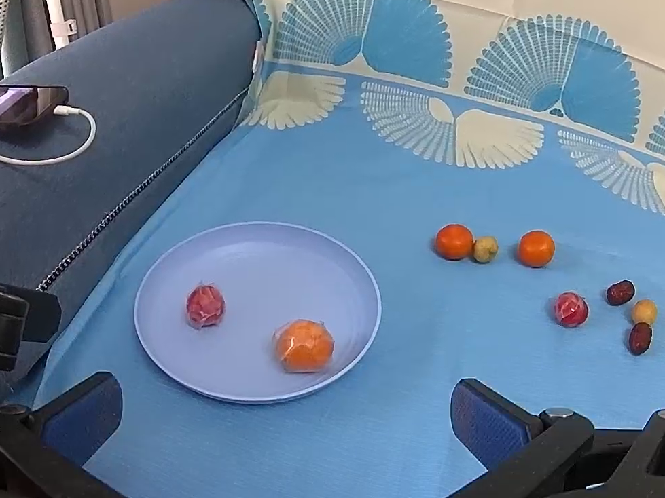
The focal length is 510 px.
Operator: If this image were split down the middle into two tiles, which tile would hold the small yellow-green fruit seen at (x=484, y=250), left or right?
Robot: right
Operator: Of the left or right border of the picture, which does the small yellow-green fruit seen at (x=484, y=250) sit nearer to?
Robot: right
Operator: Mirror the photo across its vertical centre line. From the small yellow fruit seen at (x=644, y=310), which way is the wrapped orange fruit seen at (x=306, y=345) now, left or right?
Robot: right
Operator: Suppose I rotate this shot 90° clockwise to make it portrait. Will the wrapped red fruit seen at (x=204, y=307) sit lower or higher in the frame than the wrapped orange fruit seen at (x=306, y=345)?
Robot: higher
